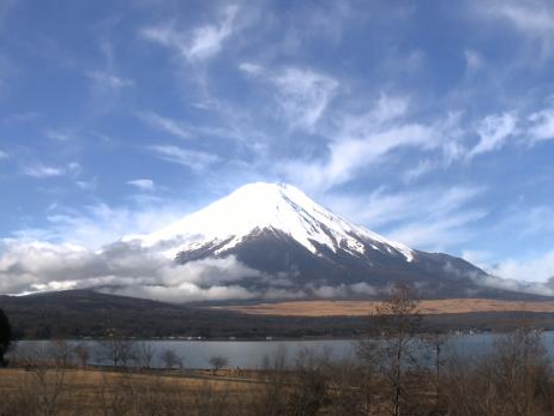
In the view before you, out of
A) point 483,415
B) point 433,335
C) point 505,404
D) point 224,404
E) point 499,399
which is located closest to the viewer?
point 505,404

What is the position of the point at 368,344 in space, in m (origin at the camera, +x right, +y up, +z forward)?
(4.64, -6.94, 30.12)

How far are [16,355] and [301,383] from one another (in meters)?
51.3

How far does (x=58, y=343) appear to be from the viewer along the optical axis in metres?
47.8

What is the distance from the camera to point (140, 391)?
3154cm

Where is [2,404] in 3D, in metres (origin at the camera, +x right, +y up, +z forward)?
(-10.95, -7.87, 23.43)

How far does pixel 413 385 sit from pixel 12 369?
140 ft

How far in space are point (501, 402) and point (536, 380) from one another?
7.72 m

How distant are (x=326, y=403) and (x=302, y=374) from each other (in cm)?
267

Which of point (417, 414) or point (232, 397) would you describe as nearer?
point (417, 414)

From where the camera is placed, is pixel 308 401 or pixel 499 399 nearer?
pixel 499 399

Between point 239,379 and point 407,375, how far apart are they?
34.0m

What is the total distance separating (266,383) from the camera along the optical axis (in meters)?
39.9

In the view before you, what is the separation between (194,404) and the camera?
27713mm

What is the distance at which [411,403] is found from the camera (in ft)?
91.2

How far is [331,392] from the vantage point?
3952 centimetres

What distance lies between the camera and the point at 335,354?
69941mm

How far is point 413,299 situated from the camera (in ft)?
102

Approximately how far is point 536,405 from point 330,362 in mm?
40105

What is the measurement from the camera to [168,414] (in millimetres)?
25459

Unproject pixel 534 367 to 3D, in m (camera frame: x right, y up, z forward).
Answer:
(6.00, -3.73, 13.94)

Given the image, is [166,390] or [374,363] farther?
[166,390]

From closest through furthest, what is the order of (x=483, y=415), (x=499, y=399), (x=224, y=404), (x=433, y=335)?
(x=499, y=399), (x=483, y=415), (x=224, y=404), (x=433, y=335)
